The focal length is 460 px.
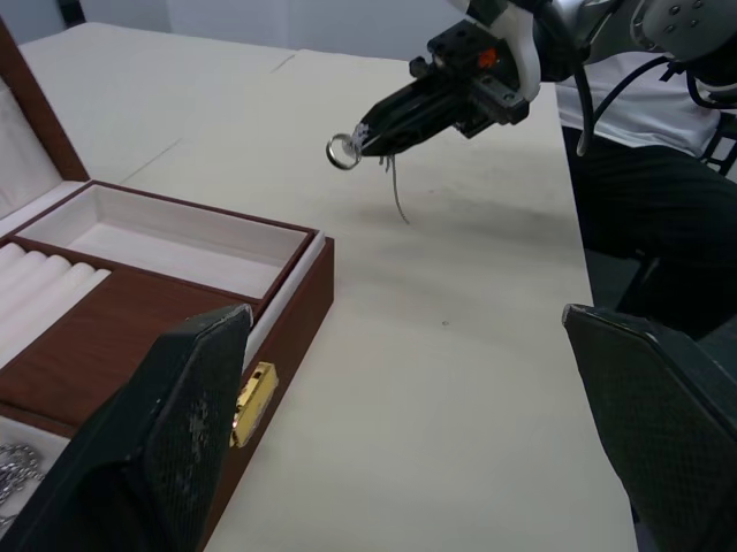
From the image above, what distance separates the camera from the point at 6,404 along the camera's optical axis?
0.17 meters

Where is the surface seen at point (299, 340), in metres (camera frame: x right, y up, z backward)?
(-0.037, -0.036, -0.242)

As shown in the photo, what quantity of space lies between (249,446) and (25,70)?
0.817 feet

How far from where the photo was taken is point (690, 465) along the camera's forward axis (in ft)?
0.21

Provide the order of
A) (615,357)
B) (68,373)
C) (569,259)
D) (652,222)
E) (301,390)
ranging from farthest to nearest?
(652,222) → (569,259) → (301,390) → (68,373) → (615,357)

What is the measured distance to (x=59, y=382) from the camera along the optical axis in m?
0.17

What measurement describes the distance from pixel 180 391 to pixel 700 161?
1.08 meters

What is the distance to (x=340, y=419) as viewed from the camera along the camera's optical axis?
231 millimetres

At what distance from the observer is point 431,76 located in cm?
28.2

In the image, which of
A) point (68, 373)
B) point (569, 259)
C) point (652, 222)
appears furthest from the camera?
point (652, 222)

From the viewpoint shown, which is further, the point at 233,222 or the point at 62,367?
the point at 233,222

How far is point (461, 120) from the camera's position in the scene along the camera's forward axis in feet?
0.94

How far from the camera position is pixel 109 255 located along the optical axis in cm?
28.6

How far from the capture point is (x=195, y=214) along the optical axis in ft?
0.91

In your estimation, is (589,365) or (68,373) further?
(68,373)

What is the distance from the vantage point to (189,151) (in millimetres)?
442

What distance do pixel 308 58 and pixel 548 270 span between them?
21.43 inches

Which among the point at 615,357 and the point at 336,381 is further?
the point at 336,381

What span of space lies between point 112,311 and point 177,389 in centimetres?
16.8

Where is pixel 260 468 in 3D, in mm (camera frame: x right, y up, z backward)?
(-51, -91, -209)

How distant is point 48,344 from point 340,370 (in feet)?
0.45

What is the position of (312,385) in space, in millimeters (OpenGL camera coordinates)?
(-31, -61, -246)

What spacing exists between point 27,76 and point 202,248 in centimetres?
13.8
